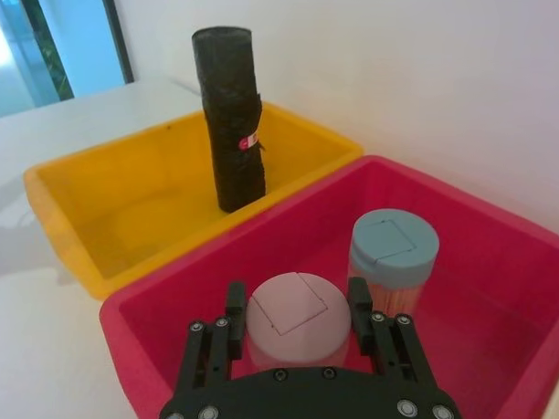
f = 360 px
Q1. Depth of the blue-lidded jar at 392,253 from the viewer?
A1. About 201mm.

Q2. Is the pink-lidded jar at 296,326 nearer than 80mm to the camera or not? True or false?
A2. False.

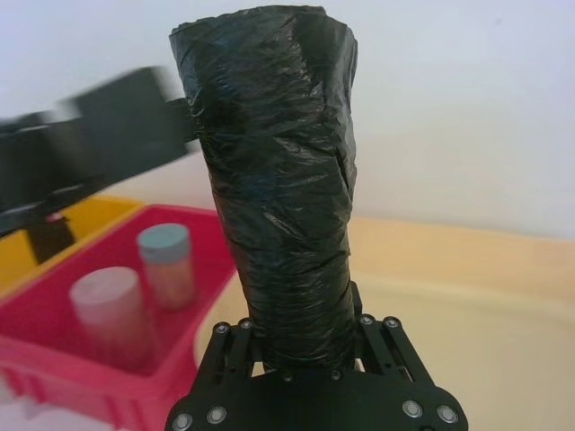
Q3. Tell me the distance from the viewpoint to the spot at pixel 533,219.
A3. About 416mm.

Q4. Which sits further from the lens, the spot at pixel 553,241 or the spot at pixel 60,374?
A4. The spot at pixel 553,241.

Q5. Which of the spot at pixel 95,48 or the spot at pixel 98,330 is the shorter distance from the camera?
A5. The spot at pixel 98,330.

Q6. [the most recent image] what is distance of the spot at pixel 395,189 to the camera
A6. About 445mm.

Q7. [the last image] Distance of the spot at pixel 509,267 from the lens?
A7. About 393mm.

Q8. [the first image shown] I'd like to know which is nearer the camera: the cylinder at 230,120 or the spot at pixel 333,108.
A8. The cylinder at 230,120.

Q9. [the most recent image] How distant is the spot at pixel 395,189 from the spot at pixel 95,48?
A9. About 438mm.

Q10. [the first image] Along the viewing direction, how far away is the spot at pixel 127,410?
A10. About 219mm.

